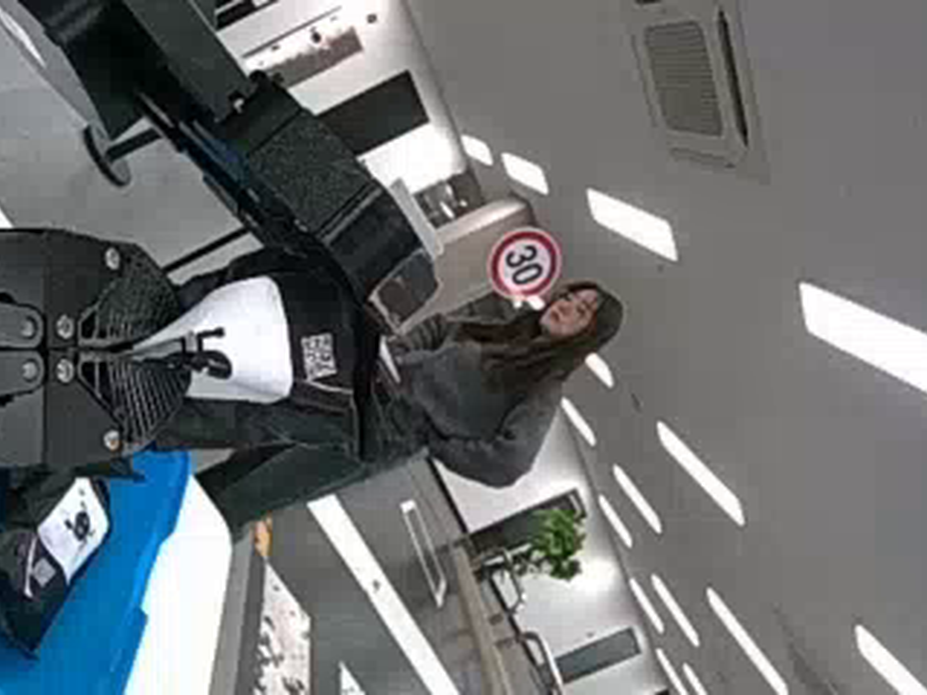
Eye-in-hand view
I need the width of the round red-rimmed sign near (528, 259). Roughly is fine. 0.5 meters.
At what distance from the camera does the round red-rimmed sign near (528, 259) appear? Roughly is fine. 3.9 meters.
